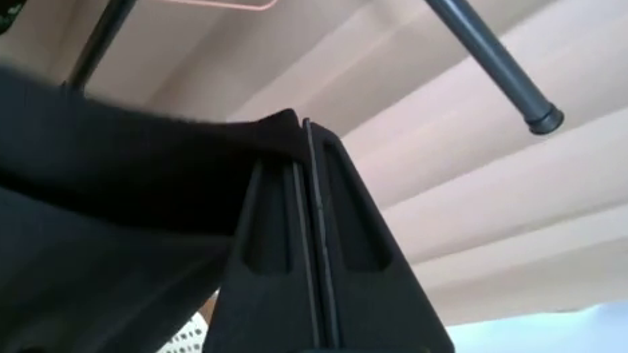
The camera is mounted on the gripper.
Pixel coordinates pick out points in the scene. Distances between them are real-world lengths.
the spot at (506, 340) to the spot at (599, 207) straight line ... 42.9 cm.
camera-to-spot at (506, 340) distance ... 102.6 cm.
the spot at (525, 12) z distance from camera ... 55.5 cm.
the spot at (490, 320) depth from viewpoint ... 106.9 cm.
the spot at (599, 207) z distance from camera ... 73.5 cm.
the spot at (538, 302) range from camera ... 98.0 cm.
